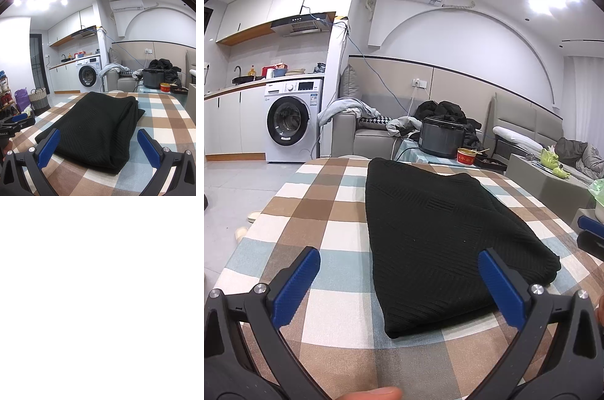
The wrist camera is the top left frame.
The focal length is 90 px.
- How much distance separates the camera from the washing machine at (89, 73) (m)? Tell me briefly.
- Estimated at 2.28 m.
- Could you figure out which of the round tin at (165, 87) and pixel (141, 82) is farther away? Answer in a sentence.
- Pixel (141, 82) is further away.
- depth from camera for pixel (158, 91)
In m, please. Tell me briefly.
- Roughly 0.89 m.
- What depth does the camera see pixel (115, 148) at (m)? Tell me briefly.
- Approximately 0.19 m.
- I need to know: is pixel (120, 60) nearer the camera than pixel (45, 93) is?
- No
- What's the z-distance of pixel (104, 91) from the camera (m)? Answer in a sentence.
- It's roughly 2.28 m from the lens.
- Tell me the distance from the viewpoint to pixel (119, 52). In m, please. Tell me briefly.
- Approximately 2.42 m.
